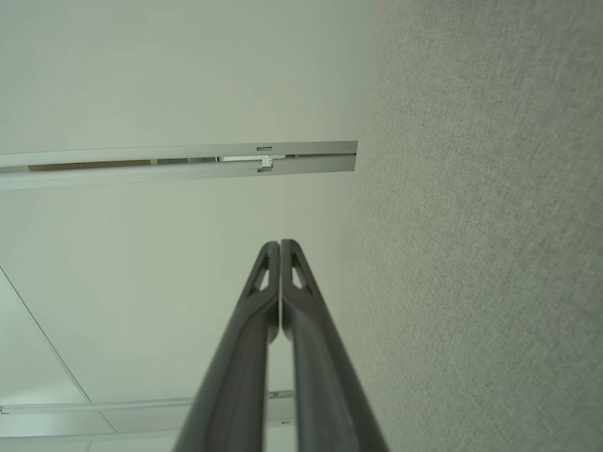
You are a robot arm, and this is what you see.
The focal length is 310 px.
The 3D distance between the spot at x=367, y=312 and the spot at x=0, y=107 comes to 79.2 cm.
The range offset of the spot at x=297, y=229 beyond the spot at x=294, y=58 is 22.1 cm.
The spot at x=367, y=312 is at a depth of 37.6 cm.
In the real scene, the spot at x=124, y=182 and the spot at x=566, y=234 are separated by 76.5 cm, point to point.
